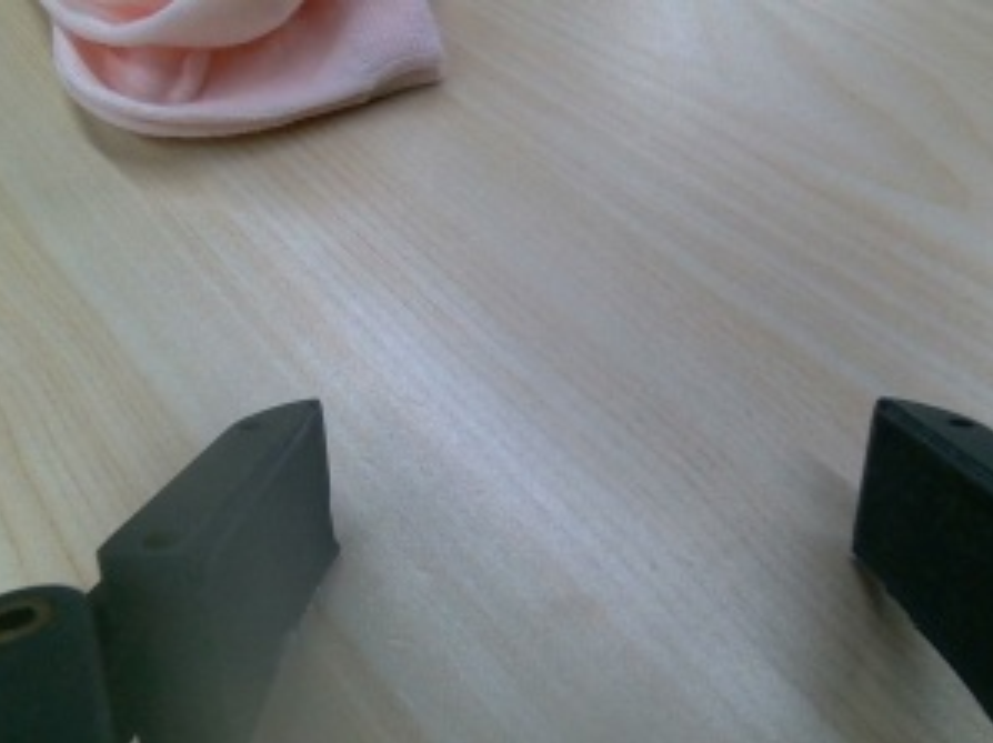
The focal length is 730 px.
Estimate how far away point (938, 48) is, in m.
0.159
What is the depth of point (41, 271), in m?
0.129
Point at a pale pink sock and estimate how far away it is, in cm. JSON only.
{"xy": [181, 68], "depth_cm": 13.7}
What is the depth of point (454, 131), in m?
0.146
